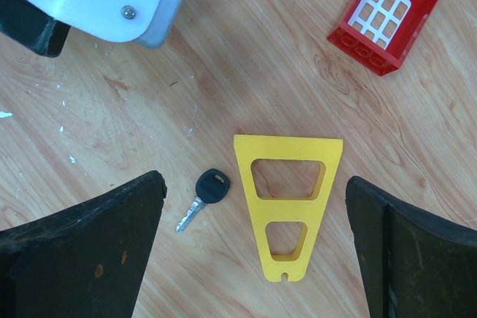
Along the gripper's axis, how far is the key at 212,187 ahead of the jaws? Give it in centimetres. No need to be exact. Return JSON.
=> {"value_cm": 6}
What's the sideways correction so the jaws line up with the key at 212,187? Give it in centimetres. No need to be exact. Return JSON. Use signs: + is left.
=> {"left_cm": 4}
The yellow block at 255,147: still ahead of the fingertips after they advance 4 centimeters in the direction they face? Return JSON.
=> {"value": true}
